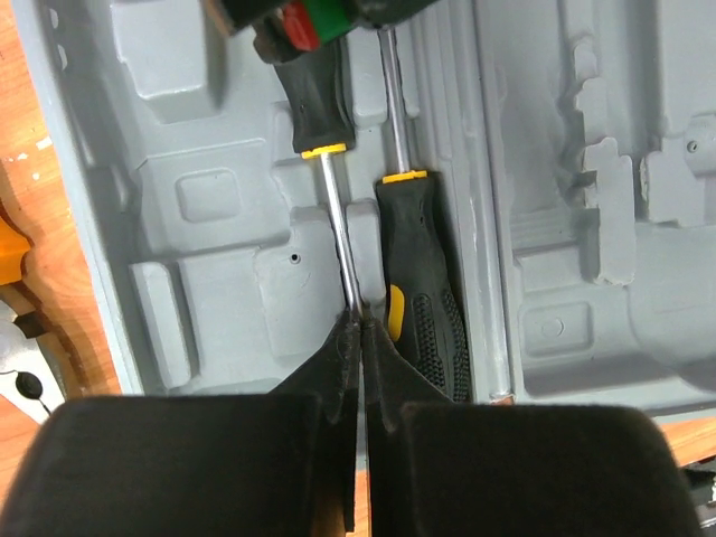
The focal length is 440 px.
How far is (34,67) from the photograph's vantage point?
0.387 ft

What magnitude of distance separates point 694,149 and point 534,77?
0.171 feet

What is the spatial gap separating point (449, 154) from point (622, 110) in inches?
2.37

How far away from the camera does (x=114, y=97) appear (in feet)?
0.44

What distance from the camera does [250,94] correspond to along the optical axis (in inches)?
5.38

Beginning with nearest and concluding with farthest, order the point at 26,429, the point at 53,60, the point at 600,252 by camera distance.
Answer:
the point at 53,60 < the point at 600,252 < the point at 26,429

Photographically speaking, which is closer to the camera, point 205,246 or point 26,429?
point 205,246

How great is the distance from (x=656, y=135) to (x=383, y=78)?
0.09m

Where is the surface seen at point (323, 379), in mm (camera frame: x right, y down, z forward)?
(-8, 22, 89)

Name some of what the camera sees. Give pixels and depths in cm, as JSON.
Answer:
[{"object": "black-and-yellow screwdriver", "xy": [314, 106], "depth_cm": 12.3}, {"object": "open grey case", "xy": [213, 280], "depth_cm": 14.5}]

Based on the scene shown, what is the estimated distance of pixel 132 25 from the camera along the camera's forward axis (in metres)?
0.12

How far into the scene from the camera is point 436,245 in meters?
0.13

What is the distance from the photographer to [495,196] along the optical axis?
0.415 feet

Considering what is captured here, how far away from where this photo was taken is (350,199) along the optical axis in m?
0.14

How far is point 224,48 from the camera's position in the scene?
0.434 ft

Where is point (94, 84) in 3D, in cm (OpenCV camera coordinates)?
(-8.1, -5.6, 12.9)

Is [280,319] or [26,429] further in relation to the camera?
[26,429]

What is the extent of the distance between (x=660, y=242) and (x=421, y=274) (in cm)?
8.3
